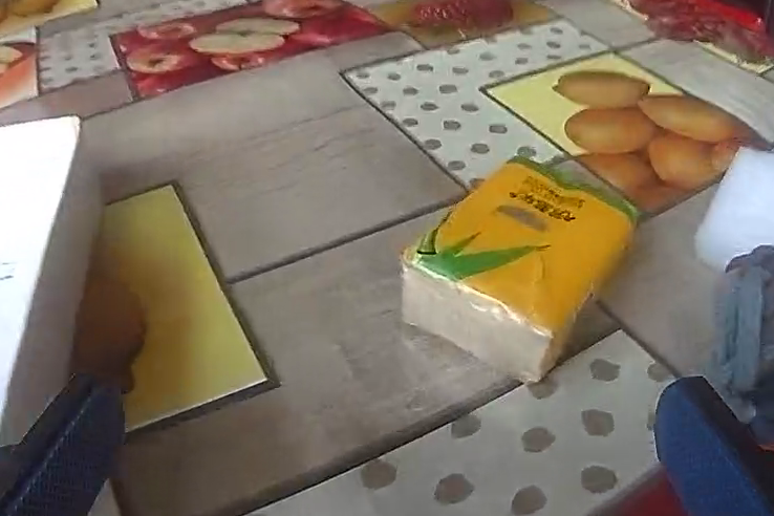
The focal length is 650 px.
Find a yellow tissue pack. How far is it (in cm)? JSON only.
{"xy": [503, 276], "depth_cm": 17.8}
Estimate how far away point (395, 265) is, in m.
0.224
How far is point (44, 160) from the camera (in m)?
0.228
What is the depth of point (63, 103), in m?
0.330
